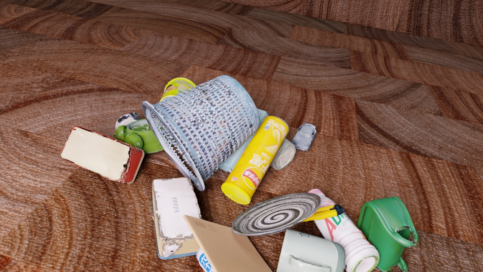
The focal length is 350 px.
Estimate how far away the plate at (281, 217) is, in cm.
66.3
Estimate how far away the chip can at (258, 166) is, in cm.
79.5
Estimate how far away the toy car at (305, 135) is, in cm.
101.8
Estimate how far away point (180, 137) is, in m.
0.905
